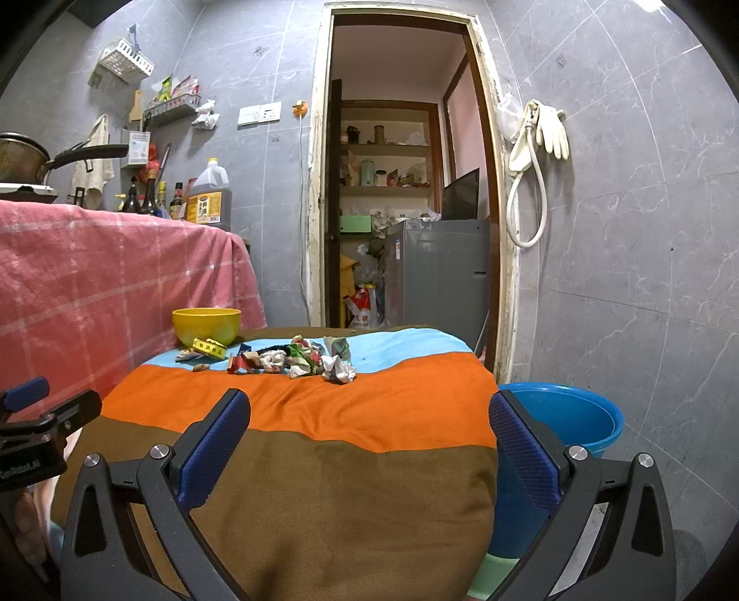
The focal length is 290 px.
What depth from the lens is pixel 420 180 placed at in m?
2.162

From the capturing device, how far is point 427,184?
2145 millimetres

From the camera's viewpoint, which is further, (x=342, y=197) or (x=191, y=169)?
(x=342, y=197)

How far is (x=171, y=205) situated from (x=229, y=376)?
859 mm

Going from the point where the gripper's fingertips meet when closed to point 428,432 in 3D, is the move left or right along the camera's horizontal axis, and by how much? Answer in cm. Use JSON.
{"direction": "right", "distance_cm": 5.6}

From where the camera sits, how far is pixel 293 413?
243 mm

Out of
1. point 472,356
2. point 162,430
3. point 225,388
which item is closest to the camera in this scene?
point 162,430

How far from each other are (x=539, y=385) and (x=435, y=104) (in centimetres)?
240.0

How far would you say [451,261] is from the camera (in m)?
1.320

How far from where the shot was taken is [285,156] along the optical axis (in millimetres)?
877

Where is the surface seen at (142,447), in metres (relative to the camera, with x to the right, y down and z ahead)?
(-0.201, 0.125, 0.172)

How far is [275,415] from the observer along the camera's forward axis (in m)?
0.237

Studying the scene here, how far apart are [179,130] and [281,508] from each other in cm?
133.9

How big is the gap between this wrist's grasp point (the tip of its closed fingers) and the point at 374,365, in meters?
0.263

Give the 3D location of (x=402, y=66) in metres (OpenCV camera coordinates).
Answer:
(0.283, -1.898, 1.610)

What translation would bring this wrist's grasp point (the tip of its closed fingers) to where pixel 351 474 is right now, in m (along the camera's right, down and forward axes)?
(-0.012, 0.085, 0.055)

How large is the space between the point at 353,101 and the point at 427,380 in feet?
7.999

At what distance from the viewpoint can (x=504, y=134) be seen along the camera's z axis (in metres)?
0.830

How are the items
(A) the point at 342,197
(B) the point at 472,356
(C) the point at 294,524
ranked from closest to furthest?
(C) the point at 294,524 < (B) the point at 472,356 < (A) the point at 342,197

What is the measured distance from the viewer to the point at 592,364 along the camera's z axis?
632mm

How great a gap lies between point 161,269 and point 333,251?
4.554 feet

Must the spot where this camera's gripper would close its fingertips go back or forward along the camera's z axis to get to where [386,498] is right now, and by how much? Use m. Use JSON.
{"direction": "forward", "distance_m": 0.044}

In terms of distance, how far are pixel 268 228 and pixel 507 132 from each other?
94.3 centimetres

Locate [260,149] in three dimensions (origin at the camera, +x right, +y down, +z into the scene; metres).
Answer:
(-0.387, -0.579, 0.867)

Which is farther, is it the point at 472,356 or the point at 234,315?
the point at 234,315

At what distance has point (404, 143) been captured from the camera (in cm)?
204.0

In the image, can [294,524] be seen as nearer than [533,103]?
Yes
